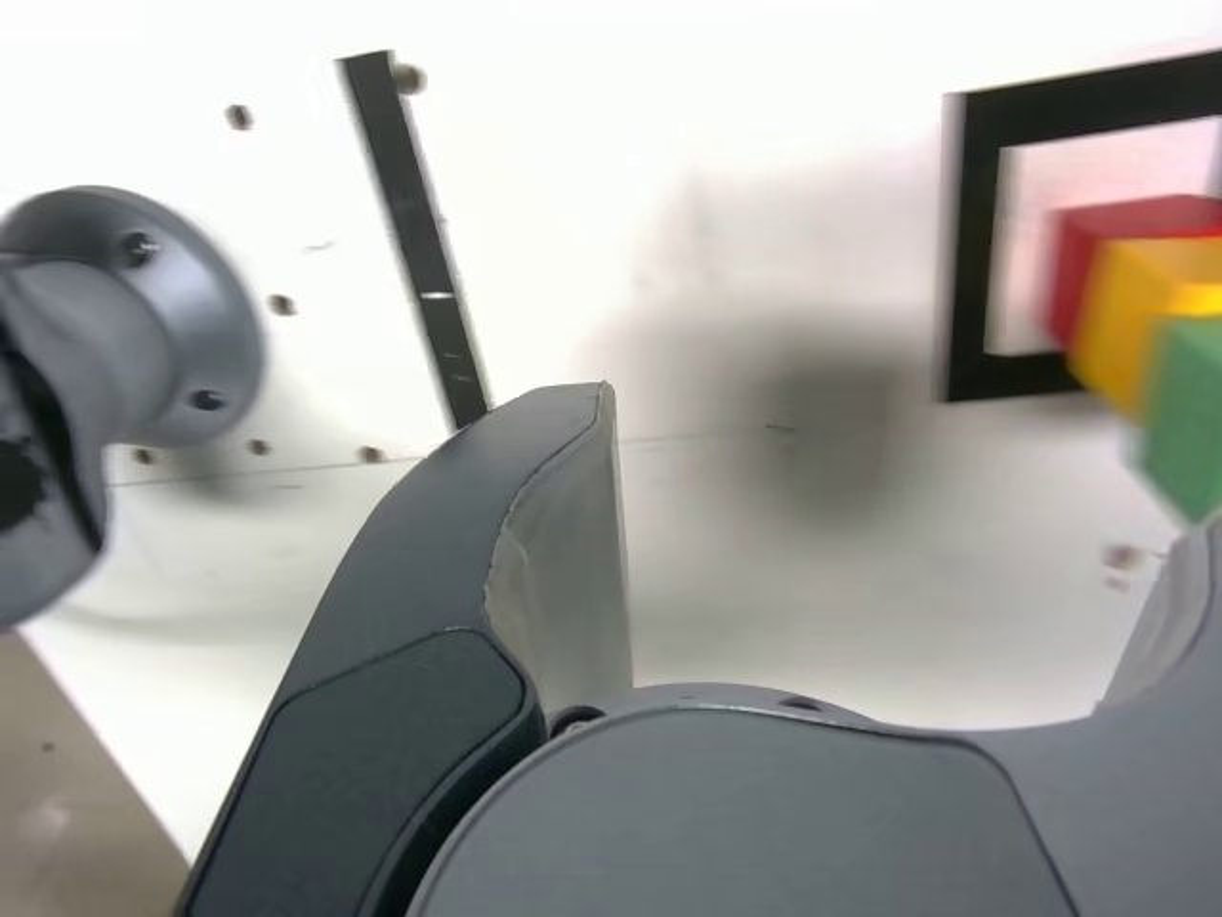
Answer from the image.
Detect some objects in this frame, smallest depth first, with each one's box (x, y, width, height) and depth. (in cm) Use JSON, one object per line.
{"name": "green block", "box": [1142, 319, 80, 203], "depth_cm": 17.9}
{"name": "yellow block", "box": [1069, 239, 153, 183], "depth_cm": 19.7}
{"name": "red block", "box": [1044, 195, 178, 155], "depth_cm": 22.3}

